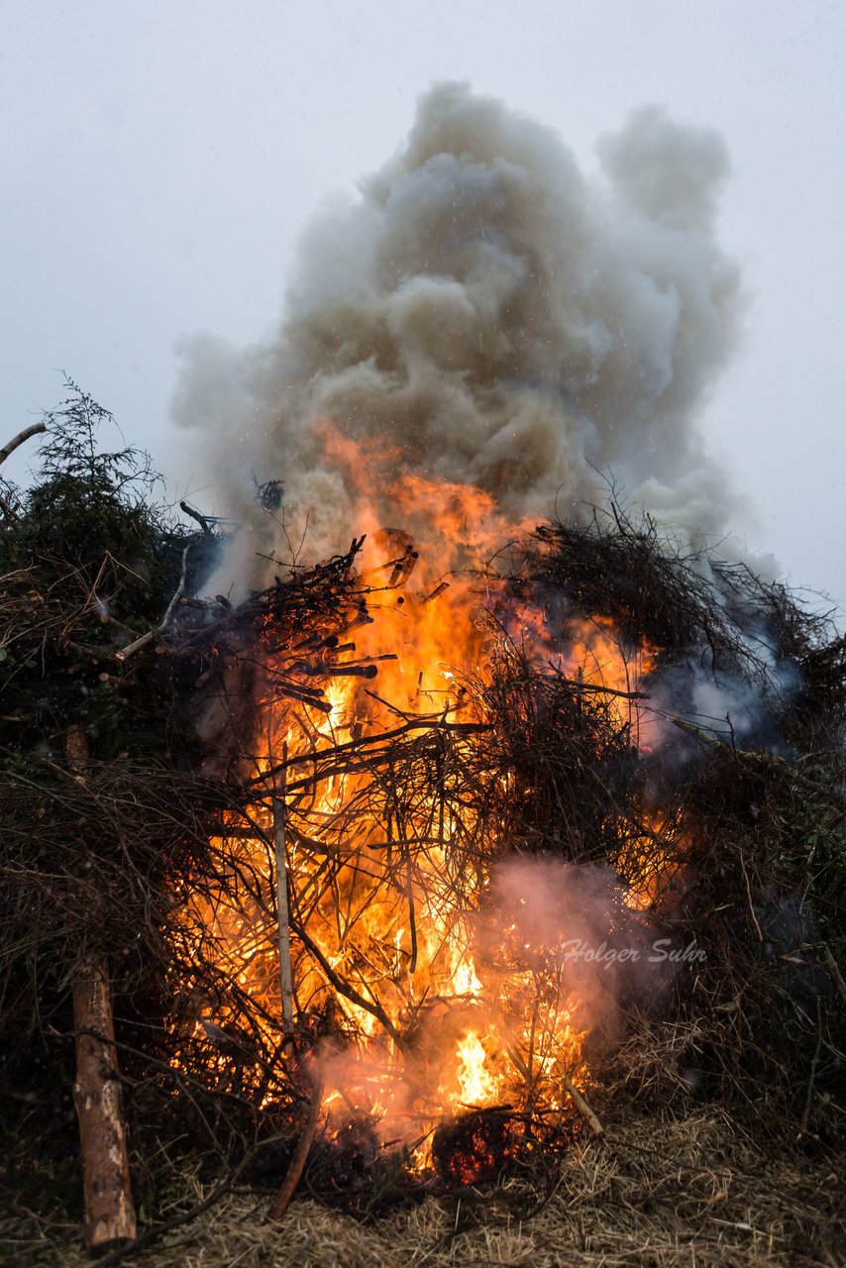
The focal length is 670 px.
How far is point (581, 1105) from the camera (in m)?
4.139
